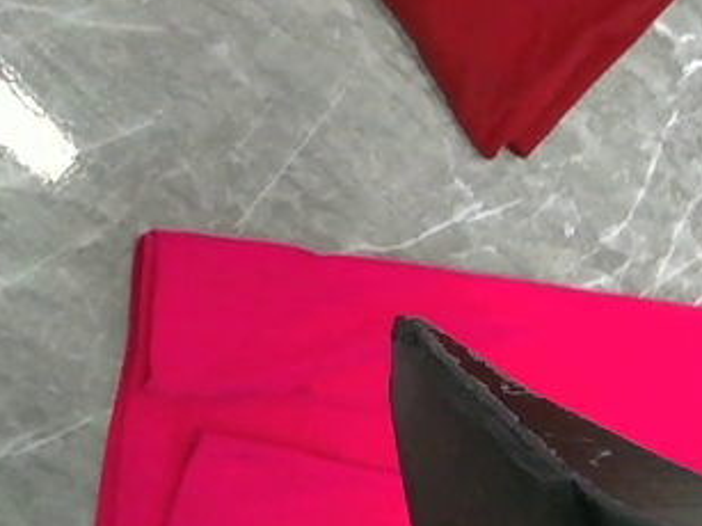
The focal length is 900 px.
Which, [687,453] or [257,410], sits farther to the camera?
[687,453]

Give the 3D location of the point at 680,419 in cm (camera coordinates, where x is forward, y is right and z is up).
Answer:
(51.6, 17.5, -8.4)

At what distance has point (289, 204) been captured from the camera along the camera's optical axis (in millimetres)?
409

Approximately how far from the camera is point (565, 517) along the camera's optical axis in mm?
80

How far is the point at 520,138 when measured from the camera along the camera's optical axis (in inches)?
17.49

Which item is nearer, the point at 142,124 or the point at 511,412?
the point at 511,412

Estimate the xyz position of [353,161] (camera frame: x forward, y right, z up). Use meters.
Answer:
(0.422, 0.000, 0.048)

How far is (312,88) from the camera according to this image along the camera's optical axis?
0.409 meters

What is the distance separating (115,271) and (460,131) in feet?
0.597

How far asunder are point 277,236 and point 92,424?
116mm

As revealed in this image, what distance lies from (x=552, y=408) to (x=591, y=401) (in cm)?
39.7

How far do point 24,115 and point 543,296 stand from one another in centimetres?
26.8

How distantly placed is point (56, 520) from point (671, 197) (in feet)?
1.170

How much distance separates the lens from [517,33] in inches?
17.18

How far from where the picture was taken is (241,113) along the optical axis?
0.395 m

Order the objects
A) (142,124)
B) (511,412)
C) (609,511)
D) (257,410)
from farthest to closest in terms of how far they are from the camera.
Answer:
(257,410), (142,124), (511,412), (609,511)

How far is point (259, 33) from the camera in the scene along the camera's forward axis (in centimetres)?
39.6

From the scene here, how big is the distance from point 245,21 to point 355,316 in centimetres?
14.3

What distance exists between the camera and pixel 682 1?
1.649ft

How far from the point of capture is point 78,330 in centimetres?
37.0

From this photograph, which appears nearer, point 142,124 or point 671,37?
point 142,124

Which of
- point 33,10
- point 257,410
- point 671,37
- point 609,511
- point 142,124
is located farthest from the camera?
point 671,37

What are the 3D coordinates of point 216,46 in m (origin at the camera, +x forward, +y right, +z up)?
(0.387, -0.060, 0.095)
